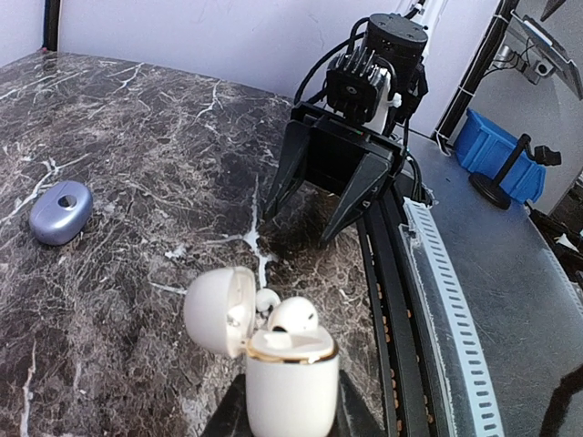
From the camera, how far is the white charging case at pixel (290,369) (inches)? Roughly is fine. 2 in
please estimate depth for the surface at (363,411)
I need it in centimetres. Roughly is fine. 7 cm
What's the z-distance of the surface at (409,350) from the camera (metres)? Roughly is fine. 0.23 m
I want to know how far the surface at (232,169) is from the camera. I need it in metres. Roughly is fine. 0.35 m
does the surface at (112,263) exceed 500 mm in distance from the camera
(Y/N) N
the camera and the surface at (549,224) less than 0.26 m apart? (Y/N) N
